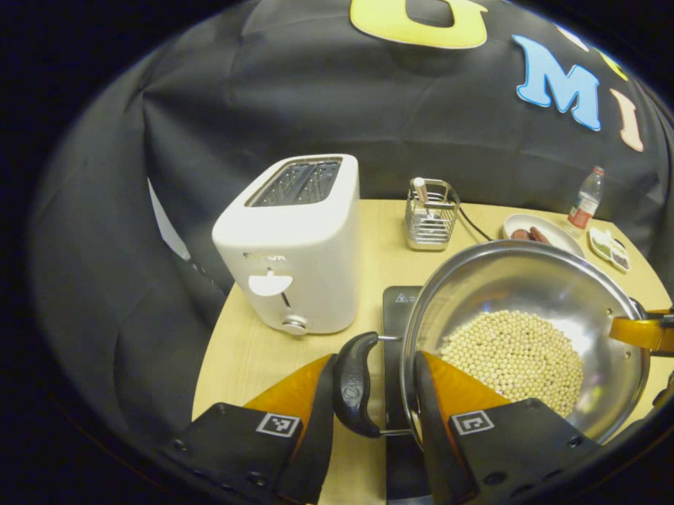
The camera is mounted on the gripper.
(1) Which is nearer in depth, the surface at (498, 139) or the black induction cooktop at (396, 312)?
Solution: the black induction cooktop at (396, 312)
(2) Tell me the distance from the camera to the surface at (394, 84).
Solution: 35.8 cm
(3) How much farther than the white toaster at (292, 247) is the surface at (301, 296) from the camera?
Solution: 4.3 cm
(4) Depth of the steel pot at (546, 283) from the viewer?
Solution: 19.0 cm
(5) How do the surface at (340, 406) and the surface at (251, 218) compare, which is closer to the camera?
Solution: the surface at (340, 406)
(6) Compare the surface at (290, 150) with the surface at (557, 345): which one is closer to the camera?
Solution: the surface at (557, 345)
